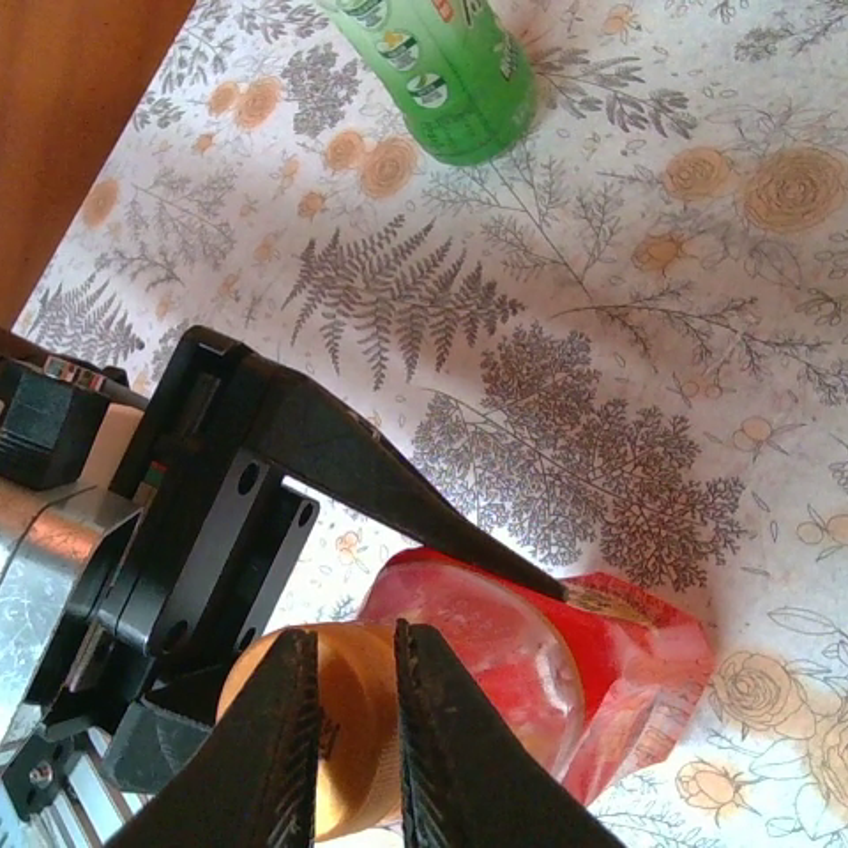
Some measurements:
Is the arm lined up on the green bottle, give or take 40 millimeters?
a) Yes
b) No
b) No
From where this photo was taken, how far away is the green bottle?
a) 650 millimeters
b) 1339 millimeters
c) 315 millimeters
c) 315 millimeters
How far in front of the tool tip does the floral cloth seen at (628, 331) sit along the gripper's axis, ignoring sideways offset?
a) 467 millimeters
b) 226 millimeters
c) 965 millimeters
b) 226 millimeters
Would you need to slide right to line up with the floral cloth?
a) Yes
b) No
a) Yes
